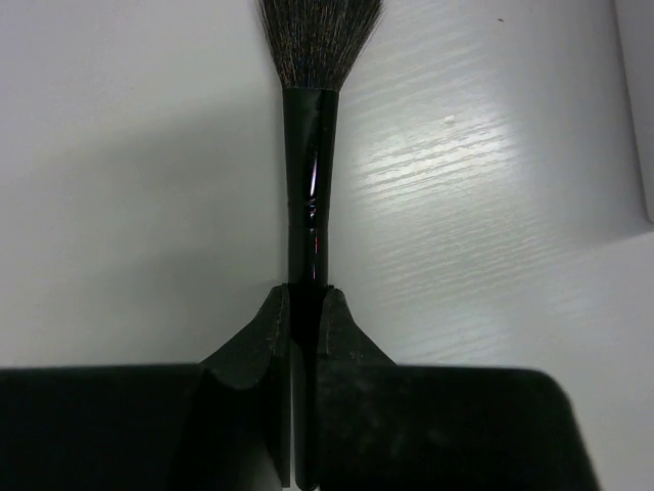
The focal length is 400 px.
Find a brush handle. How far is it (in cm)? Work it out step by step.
Position in the image: (310, 107)
Edges: (310, 89), (310, 288)
Size in pixels = 288 - 89 = 199 px
Physical size ~ 6.4 cm
Distance = focal length * physical size / size in pixels = 400 * 6.4 / 199 = 12.9 cm
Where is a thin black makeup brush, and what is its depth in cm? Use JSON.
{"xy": [317, 38], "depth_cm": 12.6}
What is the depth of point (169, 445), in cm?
3.9
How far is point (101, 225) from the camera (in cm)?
14.3
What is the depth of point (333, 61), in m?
0.128
